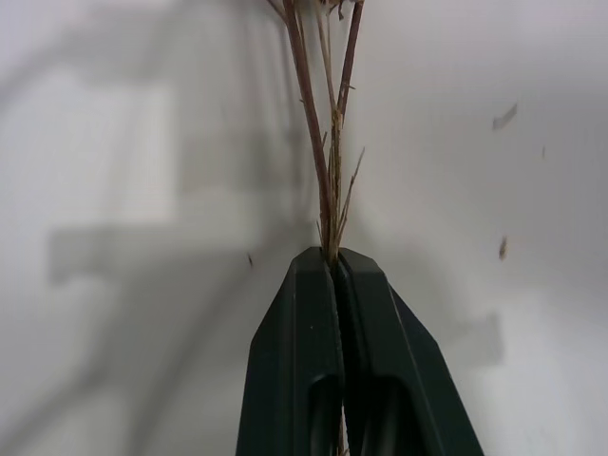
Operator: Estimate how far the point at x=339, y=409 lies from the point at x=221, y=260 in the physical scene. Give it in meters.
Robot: 0.057 meters
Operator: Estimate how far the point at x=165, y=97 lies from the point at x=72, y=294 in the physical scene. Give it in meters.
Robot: 0.061 meters
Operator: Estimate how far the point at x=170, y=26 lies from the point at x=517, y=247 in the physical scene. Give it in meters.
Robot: 0.126 meters
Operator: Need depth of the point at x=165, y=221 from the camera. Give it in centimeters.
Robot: 10.5 centimeters
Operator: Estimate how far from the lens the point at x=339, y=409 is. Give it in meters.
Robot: 0.062 meters
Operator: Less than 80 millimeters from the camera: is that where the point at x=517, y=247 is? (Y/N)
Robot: N
